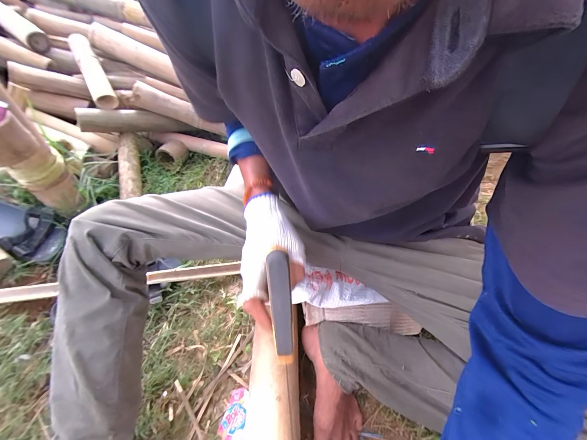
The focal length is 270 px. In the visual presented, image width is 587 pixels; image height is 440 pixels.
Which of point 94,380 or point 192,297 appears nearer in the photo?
point 94,380

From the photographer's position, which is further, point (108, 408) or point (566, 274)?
point (108, 408)

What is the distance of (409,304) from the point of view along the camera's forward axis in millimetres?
408

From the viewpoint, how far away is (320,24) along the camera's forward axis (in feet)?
0.572

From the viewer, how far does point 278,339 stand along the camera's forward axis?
11.35 inches

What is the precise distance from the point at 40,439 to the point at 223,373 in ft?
1.111

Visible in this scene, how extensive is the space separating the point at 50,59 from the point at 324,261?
106.9 cm

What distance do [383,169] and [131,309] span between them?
45.2 centimetres

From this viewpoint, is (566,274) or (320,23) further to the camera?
(566,274)

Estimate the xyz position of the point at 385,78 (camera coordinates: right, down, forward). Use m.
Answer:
(0.055, -0.085, 0.161)

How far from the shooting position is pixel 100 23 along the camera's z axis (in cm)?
96.1

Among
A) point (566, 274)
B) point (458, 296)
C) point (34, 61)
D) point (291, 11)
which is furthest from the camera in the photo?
point (34, 61)

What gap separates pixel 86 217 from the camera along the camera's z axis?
1.474 ft

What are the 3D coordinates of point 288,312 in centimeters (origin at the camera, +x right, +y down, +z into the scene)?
(-0.5, 10.1, 29.4)

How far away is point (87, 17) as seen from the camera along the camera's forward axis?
3.242ft

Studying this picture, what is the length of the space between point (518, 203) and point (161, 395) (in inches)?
26.24

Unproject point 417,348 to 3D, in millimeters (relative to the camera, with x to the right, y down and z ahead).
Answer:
(196, 203, 426)

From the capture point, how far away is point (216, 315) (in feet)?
2.121

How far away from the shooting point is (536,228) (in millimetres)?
207

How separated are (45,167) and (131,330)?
1.422 ft

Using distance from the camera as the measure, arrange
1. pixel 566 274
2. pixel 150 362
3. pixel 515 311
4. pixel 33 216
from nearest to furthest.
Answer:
pixel 566 274 < pixel 515 311 < pixel 150 362 < pixel 33 216

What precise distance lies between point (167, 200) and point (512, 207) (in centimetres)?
48.6

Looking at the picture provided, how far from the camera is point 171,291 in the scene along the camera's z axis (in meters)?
0.655
